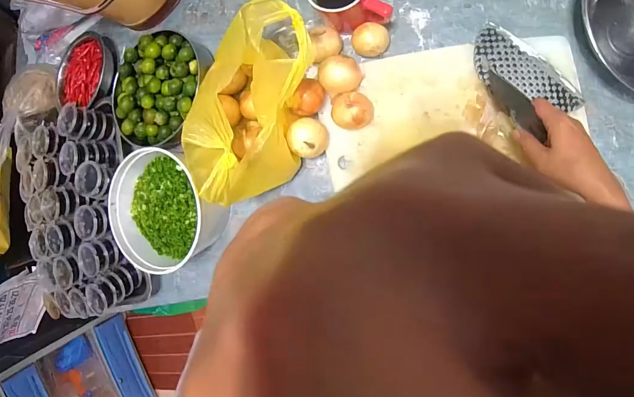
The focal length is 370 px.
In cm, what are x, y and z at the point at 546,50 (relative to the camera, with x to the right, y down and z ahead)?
(28.3, -20.4, 39.1)

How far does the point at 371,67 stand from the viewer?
461 millimetres

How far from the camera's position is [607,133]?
0.390m

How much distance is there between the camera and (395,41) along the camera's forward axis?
0.464 m

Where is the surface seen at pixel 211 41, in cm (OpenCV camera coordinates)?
(-17.4, -24.6, 53.7)

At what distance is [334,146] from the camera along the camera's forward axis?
19.09 inches

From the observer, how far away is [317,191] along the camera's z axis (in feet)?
1.678

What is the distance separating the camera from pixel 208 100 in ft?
1.193

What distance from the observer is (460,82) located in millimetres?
432

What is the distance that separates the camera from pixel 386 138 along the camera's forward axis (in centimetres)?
45.8

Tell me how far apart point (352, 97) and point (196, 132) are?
0.190 m

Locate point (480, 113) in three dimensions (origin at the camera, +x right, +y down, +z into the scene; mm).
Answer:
(196, -109, 420)

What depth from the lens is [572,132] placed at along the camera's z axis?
0.296 meters
